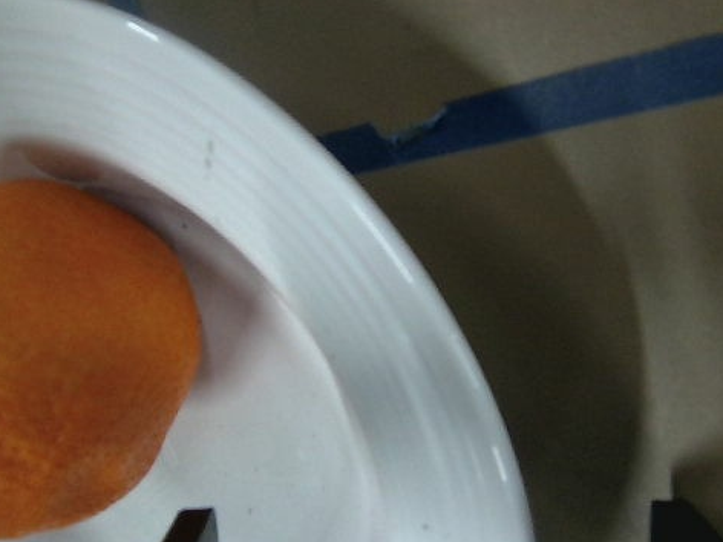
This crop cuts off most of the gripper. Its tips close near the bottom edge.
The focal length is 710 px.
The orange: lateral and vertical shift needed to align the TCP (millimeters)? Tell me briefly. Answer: Approximately 76 millimeters left and 50 millimeters up.
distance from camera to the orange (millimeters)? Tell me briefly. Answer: It's roughly 135 millimeters from the lens.
